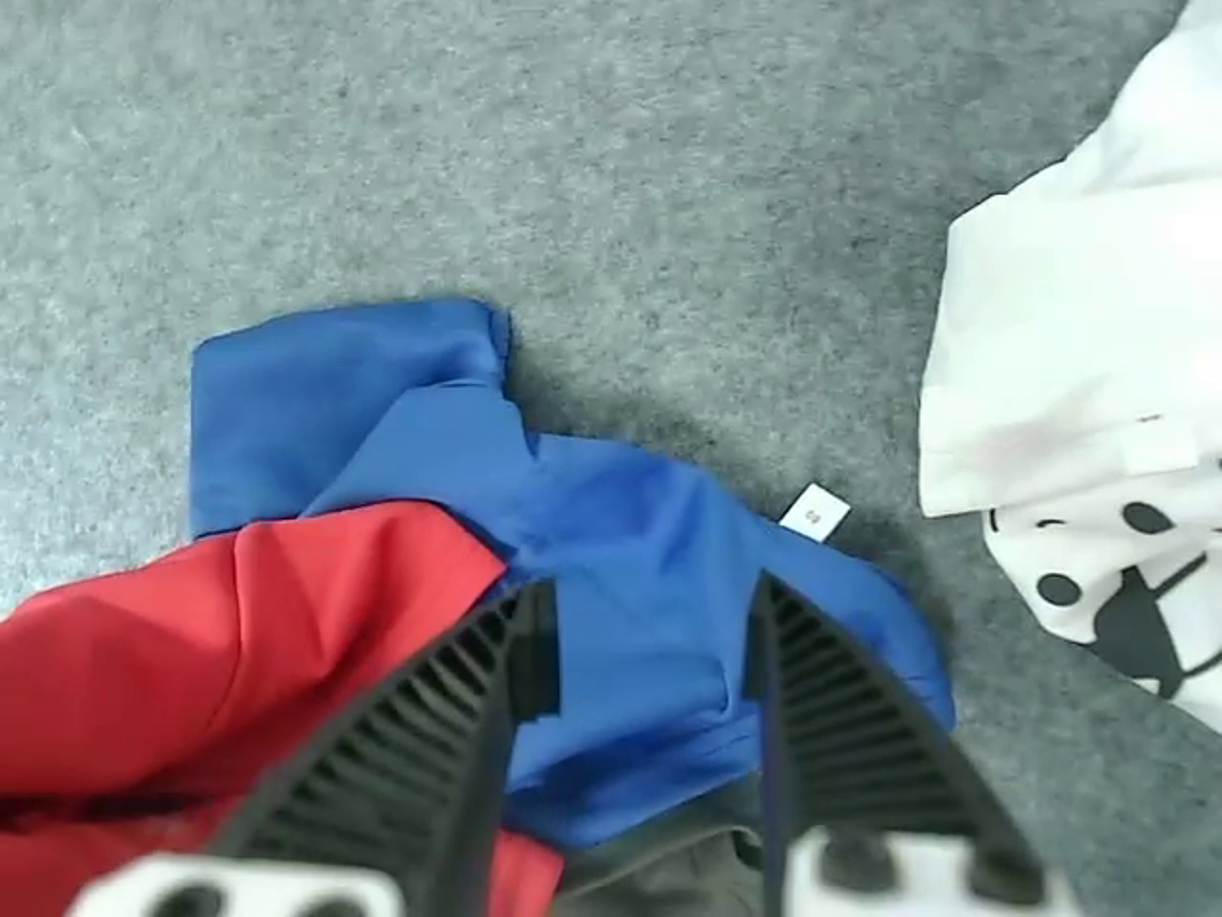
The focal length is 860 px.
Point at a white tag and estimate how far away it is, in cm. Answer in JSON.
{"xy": [816, 511], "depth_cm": 27.6}
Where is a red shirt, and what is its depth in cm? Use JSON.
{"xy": [163, 679], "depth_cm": 20.9}
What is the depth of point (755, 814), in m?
0.276
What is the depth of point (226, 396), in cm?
29.7
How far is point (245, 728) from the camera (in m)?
0.231
